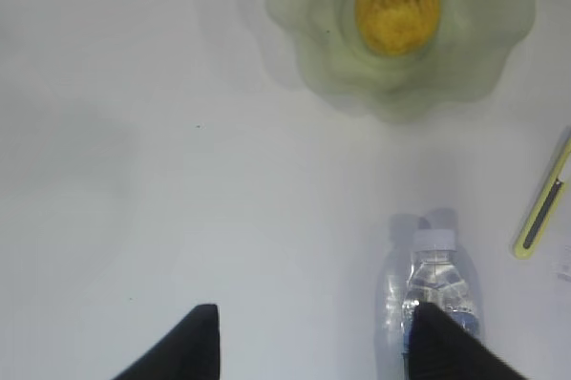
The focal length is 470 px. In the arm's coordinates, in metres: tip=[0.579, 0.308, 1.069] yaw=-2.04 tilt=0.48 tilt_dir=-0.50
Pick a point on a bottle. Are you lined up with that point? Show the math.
Bottle: pixel (434, 287)
Going straight down, the gripper lands at: (305, 292)
Offset right in the picture ~ 0.102 m
Offset up in the picture ~ 0.006 m
Picture right, in the arm's axes = (cos(yaw), sin(yaw)) = (cos(-2.04), sin(-2.04)) = (-0.452, -0.892)
Picture up, in the arm's axes = (-sin(yaw), cos(yaw)) = (0.892, -0.452)
Move = offset right * picture right + offset up * picture up = 0.102 * (-0.452, -0.892) + 0.006 * (0.892, -0.452) = (-0.041, -0.094) m
Goal = tip + move = (0.579, 0.308) + (-0.041, -0.094) = (0.538, 0.214) m
Distance to move = sqrt((-0.041)**2 + (-0.094)**2) = 0.103 m
Lined up (within 0.02 m)? 0.103 >= 0.02, so no
